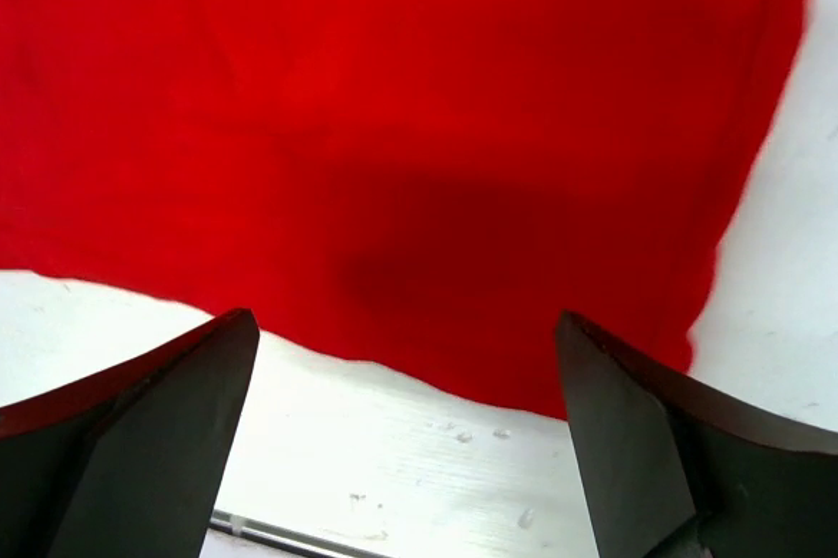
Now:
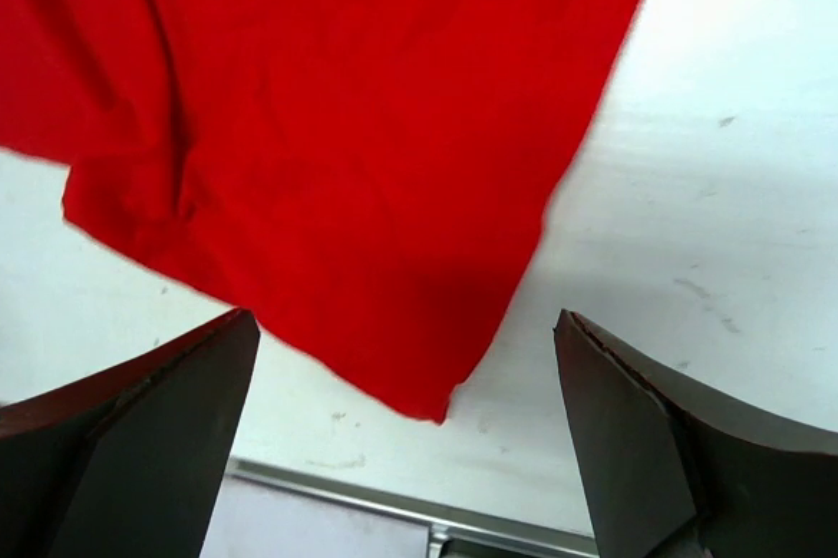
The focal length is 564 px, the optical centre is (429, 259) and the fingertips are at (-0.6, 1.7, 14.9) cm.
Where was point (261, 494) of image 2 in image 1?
[275, 557]
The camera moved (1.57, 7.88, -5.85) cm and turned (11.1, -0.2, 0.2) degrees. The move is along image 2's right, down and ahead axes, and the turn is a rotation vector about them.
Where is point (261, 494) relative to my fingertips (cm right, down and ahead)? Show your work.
In image 1: (275, 557)
Lens distortion: small
With the camera's turn undone = (275, 557) rotated by (-11.1, 0.2, -0.2) degrees = (258, 715)
Parallax in y = 715 - 494 = 221 px
Pixels from centre = 715 - 259 = 456 px
Depth = (focal length × move down - pixels from centre × move ahead) / parallax = (564 × 7.88 - 456 × (-5.85)) / 221 = (4444.32 - (-2667.6)) / 221 = 7111.92 / 221 = 32.2 cm
Right of the camera = (x - centre x) × depth / focal length = (261 - 429) × 32.2 / 564 = -9.6 cm
Down from the camera = (y - centre y) × depth / focal length = (494 - 259) × 32.2 / 564 = 13.4 cm
Offset = (right, down, depth) - fingertips = (-9.6, 13.4, 32.2) - (-0.6, 1.7, 14.9) = (-9.0, 11.7, 17.3) cm
Between the fingers? no
